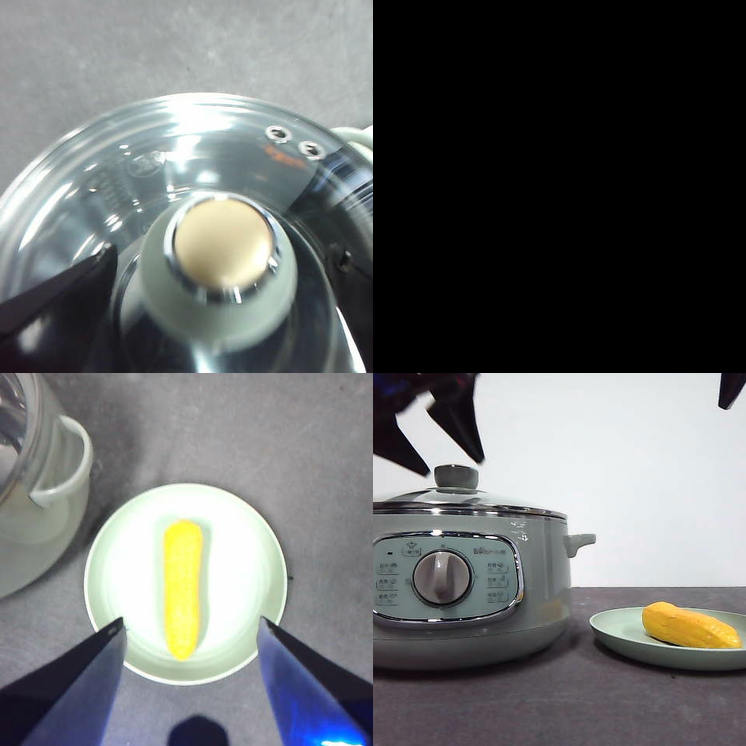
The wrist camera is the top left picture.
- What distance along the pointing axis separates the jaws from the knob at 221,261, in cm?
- Along where the gripper points, the separation between its tips and the knob at 221,261 is 0.6 cm.
